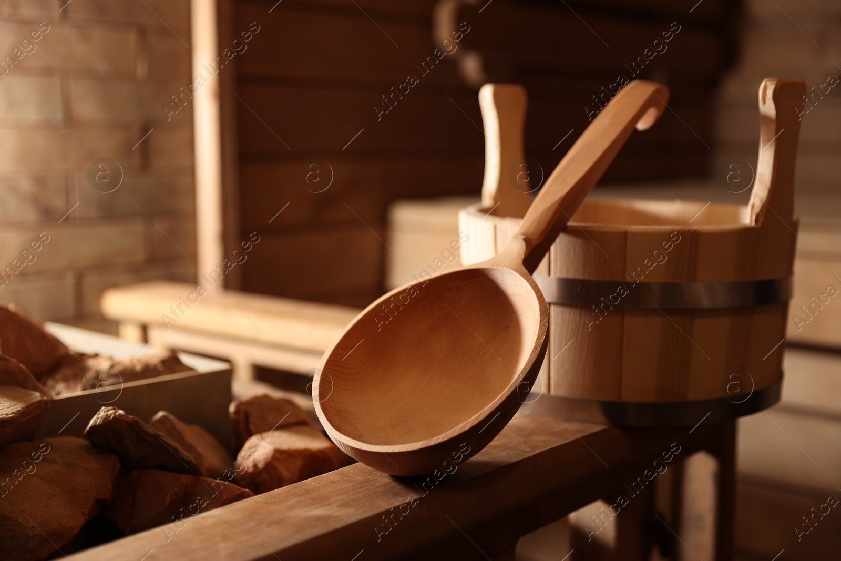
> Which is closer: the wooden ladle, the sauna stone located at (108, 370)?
Between the wooden ladle and the sauna stone located at (108, 370), the lens is nearest to the wooden ladle.
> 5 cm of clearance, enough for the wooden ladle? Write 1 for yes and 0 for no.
0
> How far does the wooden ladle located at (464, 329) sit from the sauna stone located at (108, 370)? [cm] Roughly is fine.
A straight line from the sauna stone located at (108, 370) to the wooden ladle located at (464, 329) would be 32 cm long.
